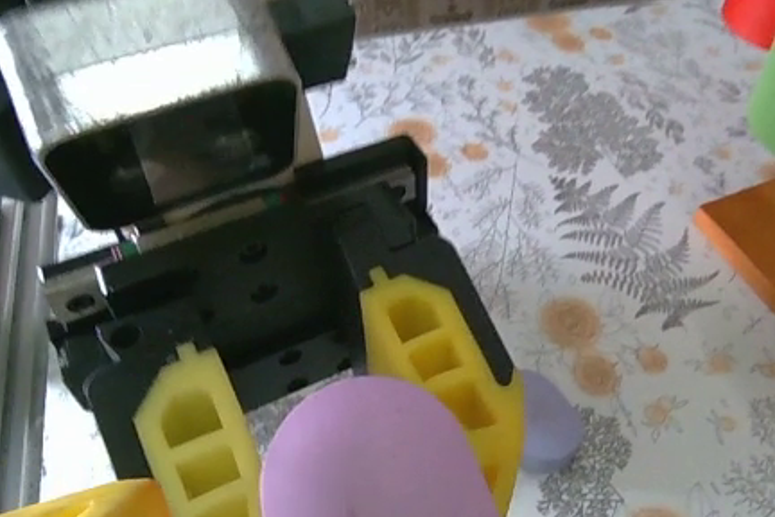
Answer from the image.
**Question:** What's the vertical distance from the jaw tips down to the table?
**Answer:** I'd estimate 28.7 cm.

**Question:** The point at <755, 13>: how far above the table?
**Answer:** Its height is 18.3 cm.

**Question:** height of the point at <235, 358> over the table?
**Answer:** It's 21.6 cm up.

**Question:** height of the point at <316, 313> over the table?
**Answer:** Its height is 22.2 cm.

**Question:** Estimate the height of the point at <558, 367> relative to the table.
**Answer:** It's 0.0 cm up.

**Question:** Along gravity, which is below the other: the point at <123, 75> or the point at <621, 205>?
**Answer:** The point at <621, 205> is lower.

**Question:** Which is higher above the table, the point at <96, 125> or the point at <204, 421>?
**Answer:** The point at <96, 125> is higher.

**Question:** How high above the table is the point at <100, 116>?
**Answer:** Its height is 31.4 cm.

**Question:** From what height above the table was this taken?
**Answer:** The camera is at 38.0 cm.

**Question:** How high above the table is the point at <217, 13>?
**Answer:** It's 31.9 cm up.

